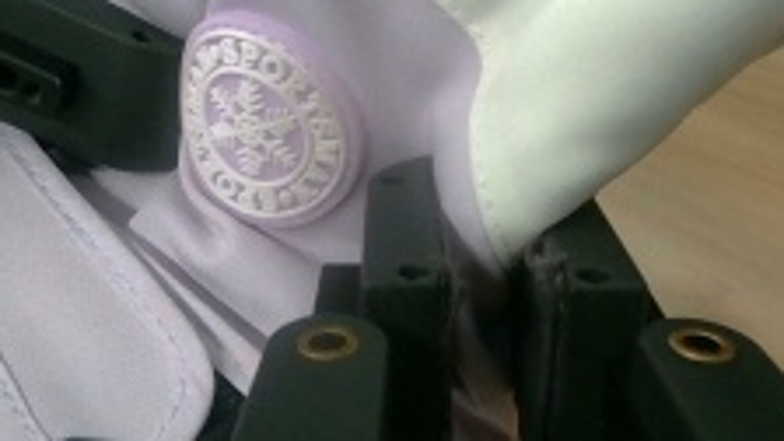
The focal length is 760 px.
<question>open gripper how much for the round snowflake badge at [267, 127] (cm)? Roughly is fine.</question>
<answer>2 centimetres.</answer>
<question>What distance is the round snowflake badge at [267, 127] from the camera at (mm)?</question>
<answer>99 millimetres.</answer>
